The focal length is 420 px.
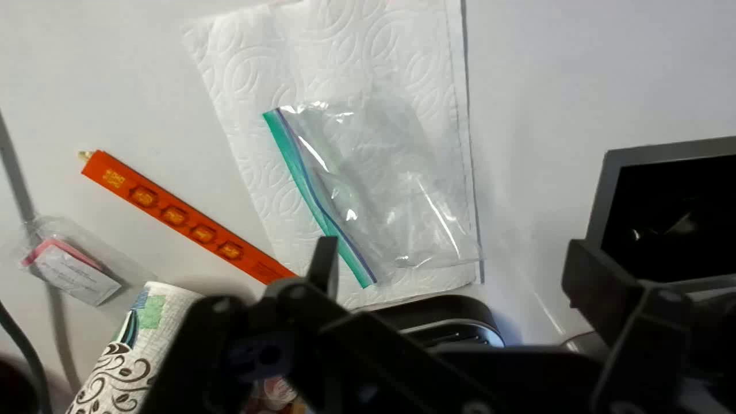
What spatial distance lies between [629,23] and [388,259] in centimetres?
26.7

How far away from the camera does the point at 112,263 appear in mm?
368

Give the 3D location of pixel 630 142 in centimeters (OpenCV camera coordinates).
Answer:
(22.3, -5.7, 36.2)

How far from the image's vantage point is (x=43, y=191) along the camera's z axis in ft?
1.081

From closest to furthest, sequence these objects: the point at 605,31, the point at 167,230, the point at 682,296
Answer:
the point at 682,296, the point at 605,31, the point at 167,230

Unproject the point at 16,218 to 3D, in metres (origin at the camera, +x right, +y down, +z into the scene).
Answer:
(-0.284, 0.008, 0.338)

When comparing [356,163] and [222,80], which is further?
[356,163]

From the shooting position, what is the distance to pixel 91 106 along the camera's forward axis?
0.987 ft

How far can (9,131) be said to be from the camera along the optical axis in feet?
0.996

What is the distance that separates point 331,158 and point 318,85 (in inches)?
2.30

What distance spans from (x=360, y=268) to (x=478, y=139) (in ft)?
0.494

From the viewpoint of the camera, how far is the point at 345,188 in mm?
351

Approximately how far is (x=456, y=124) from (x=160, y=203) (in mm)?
246

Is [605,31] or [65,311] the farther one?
[65,311]

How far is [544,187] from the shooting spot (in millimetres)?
377

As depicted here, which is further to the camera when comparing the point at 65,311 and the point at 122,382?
the point at 65,311

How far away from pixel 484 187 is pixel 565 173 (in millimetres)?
73

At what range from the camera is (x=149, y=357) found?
0.316 m

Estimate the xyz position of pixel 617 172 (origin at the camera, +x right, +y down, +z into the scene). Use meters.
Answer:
(0.220, -0.032, 0.376)

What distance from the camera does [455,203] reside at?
37.4cm

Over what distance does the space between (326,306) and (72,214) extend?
0.328 m

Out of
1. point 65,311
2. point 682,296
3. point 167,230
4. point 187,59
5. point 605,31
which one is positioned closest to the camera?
point 682,296

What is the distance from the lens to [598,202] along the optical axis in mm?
391
